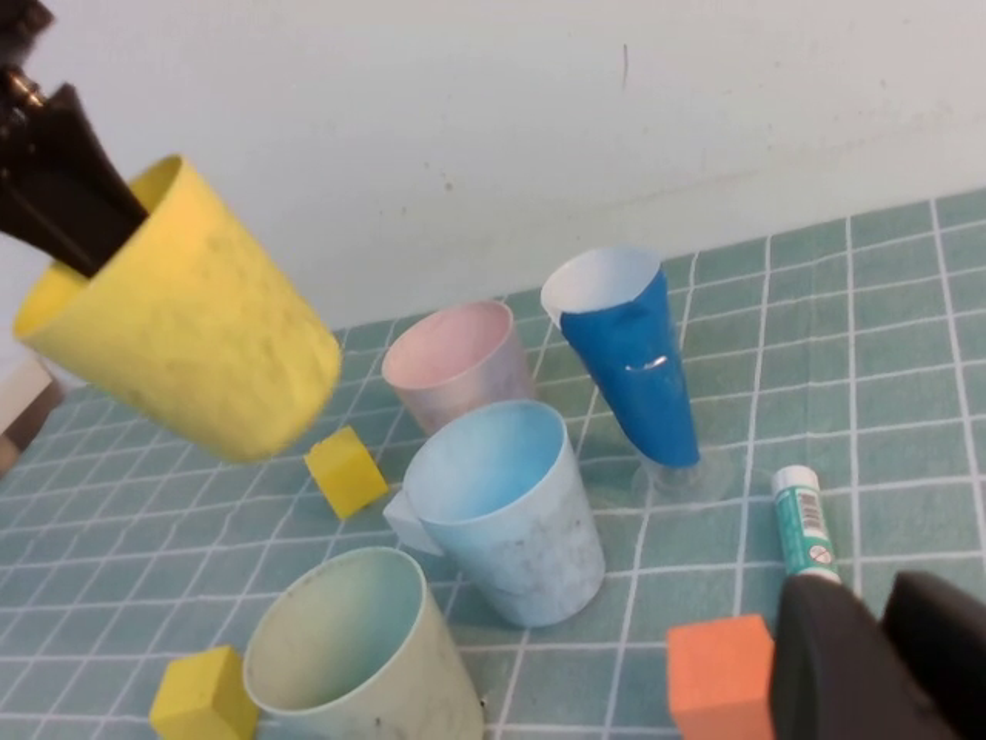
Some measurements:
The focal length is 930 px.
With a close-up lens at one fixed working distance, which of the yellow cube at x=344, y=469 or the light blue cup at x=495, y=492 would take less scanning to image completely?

the yellow cube

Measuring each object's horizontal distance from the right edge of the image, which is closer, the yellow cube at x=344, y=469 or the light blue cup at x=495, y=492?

the light blue cup

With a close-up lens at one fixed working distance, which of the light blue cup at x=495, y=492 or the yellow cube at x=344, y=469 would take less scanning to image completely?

the yellow cube

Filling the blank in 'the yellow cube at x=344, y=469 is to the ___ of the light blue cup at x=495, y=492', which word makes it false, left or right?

right

